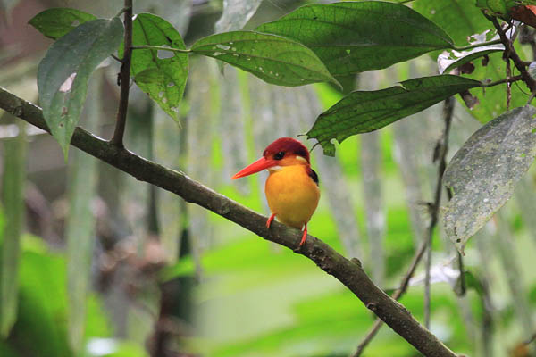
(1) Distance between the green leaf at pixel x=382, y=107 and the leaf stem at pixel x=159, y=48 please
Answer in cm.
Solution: Roughly 16.3 centimeters in a straight line.
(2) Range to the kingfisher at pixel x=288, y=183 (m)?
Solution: Depth: 0.864 meters.
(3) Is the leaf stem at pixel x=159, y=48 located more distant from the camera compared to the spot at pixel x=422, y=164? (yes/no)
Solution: No
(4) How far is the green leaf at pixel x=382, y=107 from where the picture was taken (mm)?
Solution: The camera is 716 millimeters from the green leaf at pixel x=382, y=107.
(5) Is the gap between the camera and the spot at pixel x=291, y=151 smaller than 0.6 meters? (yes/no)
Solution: No
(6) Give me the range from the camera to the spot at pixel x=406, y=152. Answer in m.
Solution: Roughly 1.083 meters.
